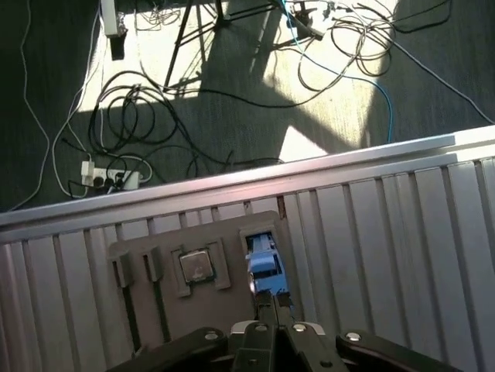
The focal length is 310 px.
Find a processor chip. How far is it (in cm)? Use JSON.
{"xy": [196, 266], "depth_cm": 34.7}
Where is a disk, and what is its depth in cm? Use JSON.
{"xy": [264, 263], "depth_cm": 20.3}
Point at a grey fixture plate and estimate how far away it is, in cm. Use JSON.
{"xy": [139, 309], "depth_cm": 35.8}
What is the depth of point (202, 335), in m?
0.106
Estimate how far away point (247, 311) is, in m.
0.357
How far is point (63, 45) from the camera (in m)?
1.238
